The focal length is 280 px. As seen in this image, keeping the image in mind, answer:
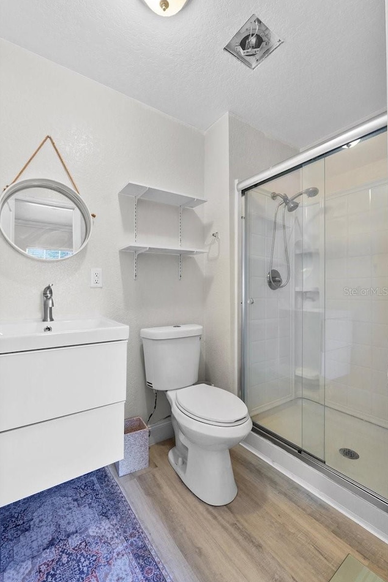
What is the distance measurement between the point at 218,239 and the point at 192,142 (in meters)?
0.79

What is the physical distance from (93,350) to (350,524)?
1.40 metres

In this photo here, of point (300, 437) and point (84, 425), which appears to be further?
point (300, 437)

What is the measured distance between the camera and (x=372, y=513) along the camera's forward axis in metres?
1.24

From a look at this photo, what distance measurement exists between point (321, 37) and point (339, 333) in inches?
61.3

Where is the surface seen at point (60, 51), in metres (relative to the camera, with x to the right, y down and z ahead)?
(-0.71, -1.29, 1.48)

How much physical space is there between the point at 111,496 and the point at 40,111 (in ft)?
6.83

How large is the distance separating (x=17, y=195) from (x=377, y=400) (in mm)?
2255

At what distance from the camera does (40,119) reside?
150 cm

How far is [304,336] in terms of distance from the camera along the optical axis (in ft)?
5.65

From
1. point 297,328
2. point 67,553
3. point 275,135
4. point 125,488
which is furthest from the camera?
point 275,135

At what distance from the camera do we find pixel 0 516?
128cm

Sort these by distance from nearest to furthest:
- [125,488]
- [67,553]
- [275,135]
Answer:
[67,553]
[125,488]
[275,135]

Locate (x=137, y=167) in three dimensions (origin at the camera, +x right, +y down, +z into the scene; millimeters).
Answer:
(-379, -825, 1840)

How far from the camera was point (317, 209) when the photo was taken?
5.35 feet

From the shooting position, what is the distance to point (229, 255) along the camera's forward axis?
1.95 metres

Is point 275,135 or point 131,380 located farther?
point 275,135

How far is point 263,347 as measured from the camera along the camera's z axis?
6.35 feet

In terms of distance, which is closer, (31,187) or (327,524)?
(327,524)

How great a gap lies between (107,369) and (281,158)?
7.15 ft

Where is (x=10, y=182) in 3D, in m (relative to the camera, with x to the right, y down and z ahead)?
(-0.95, -0.56, 1.42)

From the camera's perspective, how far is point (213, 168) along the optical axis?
2084 millimetres

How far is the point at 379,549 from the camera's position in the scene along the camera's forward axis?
1.13 meters
